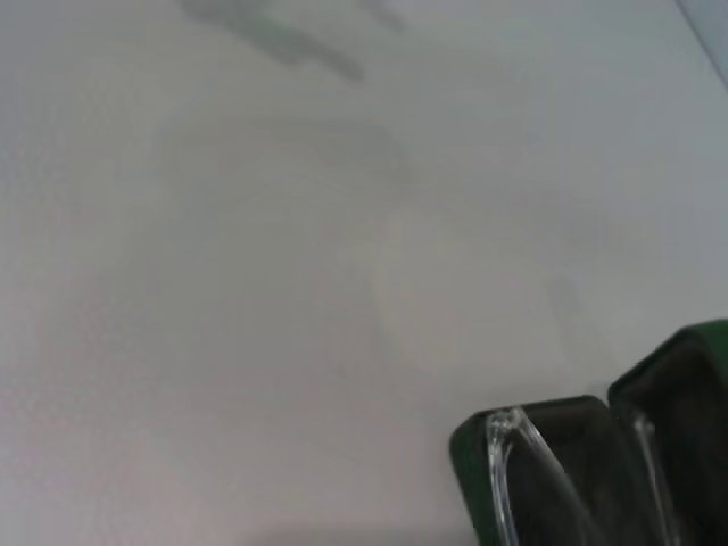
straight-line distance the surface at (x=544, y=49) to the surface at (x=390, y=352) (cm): 25
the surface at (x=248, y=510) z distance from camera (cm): 19
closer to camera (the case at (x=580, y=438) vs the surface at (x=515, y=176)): case at (x=580, y=438)
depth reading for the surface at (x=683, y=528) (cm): 22
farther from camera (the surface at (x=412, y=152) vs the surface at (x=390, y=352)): surface at (x=412, y=152)
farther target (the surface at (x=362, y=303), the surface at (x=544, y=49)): surface at (x=544, y=49)
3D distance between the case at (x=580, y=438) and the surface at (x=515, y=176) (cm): 14
